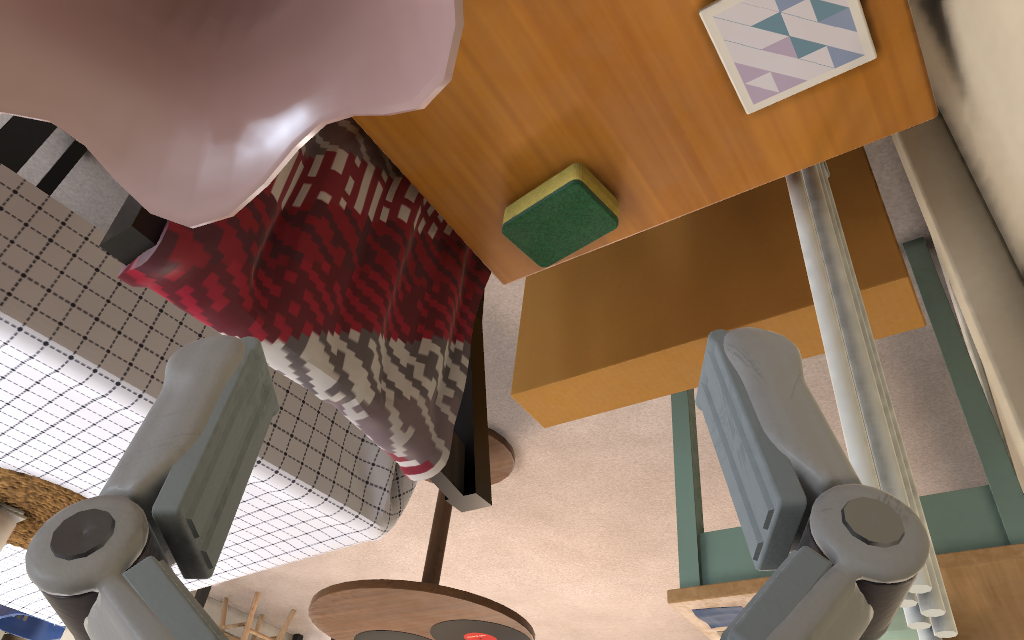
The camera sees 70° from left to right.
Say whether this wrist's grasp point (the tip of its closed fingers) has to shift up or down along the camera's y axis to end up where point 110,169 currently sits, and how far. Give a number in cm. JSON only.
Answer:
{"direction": "up", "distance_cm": 6.6}

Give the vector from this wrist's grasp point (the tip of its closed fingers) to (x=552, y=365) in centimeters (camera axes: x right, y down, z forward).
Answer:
(6.5, 6.1, 97.9)

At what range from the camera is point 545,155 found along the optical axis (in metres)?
0.651

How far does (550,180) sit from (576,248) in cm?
6.9

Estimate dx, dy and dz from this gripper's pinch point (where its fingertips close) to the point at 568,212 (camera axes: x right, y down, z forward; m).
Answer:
(0.055, -0.104, 0.536)

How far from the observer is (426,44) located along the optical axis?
0.229 meters

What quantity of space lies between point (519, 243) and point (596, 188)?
0.297 feet

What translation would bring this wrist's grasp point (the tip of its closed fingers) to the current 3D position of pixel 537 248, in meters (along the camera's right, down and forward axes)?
(0.028, -0.075, 0.573)

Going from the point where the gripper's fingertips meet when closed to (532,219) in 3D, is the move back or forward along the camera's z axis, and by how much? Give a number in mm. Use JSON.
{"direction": "forward", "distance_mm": 546}

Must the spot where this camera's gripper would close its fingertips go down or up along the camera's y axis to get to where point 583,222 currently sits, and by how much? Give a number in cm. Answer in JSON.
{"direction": "up", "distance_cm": 9.6}

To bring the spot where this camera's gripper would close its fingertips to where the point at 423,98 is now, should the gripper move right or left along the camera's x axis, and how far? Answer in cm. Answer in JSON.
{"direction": "left", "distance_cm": 2.4}

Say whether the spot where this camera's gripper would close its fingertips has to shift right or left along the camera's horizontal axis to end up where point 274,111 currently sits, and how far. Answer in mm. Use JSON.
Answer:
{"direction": "left", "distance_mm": 87}

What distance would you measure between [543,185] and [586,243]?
0.067 meters

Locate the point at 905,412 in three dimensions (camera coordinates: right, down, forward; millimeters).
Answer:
(1158, 272, 2147)

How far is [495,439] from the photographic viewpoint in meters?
2.443

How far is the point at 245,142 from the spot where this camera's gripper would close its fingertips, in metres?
0.207

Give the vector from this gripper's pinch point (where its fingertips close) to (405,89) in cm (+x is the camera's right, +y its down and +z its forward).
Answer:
(-3.1, -8.3, 12.0)

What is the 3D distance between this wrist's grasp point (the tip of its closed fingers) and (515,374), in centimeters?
101.7

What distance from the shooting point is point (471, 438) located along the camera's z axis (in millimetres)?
760

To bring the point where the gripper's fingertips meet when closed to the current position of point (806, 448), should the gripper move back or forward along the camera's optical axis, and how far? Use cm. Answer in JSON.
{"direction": "back", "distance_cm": 2.6}
